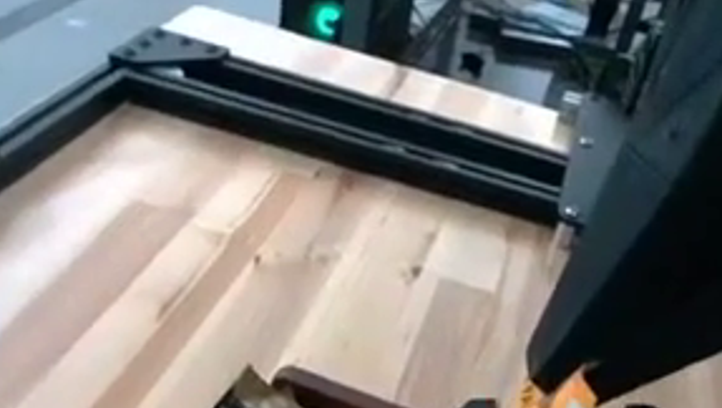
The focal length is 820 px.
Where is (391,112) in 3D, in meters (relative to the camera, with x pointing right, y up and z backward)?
(0.024, 0.065, -0.602)

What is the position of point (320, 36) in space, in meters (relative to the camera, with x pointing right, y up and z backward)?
(-0.089, 0.412, -2.151)

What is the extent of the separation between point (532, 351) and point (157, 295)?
1.118 ft

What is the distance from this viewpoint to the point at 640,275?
102 mm

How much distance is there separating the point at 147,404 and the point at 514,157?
0.315 m

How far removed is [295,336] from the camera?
1.378ft

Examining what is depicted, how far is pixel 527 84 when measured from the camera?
2.639 m

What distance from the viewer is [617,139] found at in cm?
60.7

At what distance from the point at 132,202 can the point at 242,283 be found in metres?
0.092

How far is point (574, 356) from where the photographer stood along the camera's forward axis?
109mm

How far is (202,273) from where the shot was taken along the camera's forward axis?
453 mm

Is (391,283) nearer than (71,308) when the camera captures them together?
No

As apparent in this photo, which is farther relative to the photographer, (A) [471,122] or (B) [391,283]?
(A) [471,122]

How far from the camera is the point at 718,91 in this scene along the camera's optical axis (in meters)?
0.094

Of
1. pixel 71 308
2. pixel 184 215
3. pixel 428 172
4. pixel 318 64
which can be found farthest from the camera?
pixel 318 64

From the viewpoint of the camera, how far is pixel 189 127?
0.582 m

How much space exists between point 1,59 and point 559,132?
2271 millimetres

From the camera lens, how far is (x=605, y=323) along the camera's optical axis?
0.348 feet

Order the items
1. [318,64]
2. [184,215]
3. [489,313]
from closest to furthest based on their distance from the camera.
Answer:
1. [489,313]
2. [184,215]
3. [318,64]

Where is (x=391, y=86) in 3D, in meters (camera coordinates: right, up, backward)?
(0.027, 0.092, -0.672)

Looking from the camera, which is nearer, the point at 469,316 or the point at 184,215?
the point at 469,316

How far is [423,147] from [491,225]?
0.088 meters

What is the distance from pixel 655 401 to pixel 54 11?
2798 mm
